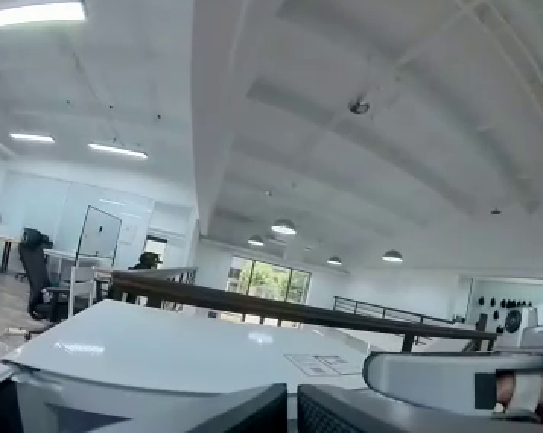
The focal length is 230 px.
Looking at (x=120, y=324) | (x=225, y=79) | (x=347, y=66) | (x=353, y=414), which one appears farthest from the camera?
(x=347, y=66)

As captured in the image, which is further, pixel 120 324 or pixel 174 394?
pixel 120 324

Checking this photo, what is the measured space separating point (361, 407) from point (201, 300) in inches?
32.50

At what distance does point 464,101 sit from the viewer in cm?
194.0

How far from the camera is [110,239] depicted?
13.036ft

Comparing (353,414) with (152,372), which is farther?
(152,372)

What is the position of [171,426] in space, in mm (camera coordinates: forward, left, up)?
(53, 36, -67)

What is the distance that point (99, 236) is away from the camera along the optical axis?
3693 mm

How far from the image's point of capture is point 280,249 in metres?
4.591

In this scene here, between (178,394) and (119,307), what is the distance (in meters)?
0.251

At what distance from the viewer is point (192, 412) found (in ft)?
0.205

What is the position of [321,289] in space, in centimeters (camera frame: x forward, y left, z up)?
(430.7, -99.7, -143.2)

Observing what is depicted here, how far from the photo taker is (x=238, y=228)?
15.430 ft

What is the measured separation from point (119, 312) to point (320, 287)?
440.5 cm

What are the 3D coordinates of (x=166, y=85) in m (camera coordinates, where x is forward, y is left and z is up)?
(2.794, 1.337, 1.722)

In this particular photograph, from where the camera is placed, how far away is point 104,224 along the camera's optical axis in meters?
3.830

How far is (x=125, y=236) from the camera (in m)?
4.264

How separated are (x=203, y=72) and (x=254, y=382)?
160.8 centimetres

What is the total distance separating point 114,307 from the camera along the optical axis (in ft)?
0.991

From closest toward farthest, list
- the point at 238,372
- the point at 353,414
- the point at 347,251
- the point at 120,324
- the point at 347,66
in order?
the point at 353,414 < the point at 238,372 < the point at 120,324 < the point at 347,66 < the point at 347,251

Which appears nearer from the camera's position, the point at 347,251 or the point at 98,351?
the point at 98,351

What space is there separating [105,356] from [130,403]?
5.4 cm

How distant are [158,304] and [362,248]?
424.4 centimetres
